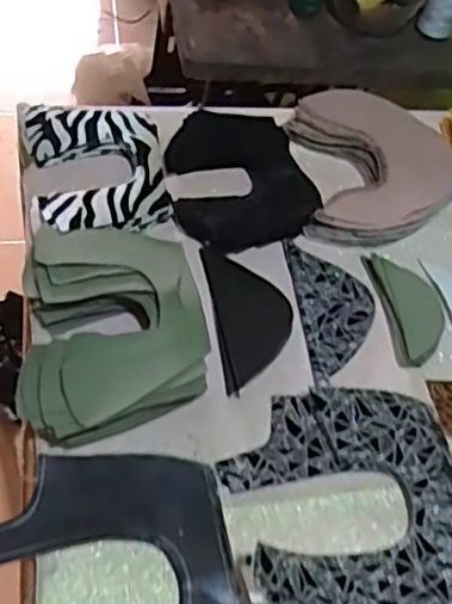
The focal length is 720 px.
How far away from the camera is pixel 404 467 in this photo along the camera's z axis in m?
0.582

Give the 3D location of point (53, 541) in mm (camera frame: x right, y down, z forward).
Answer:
(-120, 164, 507)

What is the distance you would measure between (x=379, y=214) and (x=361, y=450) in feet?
0.804

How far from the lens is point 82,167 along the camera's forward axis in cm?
70.6

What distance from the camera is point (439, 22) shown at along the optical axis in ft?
2.966

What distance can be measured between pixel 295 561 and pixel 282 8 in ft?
2.142

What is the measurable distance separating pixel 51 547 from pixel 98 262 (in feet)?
0.739

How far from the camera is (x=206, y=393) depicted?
0.598m

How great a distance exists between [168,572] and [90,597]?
0.184ft

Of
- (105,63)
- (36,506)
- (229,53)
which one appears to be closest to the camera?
(36,506)

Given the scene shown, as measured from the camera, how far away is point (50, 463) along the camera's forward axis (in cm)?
53.0

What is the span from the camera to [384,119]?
2.509ft

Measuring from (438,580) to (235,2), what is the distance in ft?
2.295

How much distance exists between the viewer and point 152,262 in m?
0.610

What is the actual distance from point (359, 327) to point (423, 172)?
205 mm

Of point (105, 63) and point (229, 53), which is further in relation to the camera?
point (105, 63)

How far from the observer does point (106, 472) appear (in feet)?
1.773

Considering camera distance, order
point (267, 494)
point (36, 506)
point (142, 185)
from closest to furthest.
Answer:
point (36, 506), point (267, 494), point (142, 185)

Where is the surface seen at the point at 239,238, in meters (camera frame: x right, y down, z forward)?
(0.012, -0.061, 0.682)

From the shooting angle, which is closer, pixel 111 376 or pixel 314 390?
pixel 111 376

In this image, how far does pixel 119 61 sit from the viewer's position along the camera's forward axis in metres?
1.597

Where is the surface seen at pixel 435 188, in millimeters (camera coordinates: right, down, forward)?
(217, -119, 751)

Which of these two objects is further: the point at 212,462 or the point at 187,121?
the point at 187,121
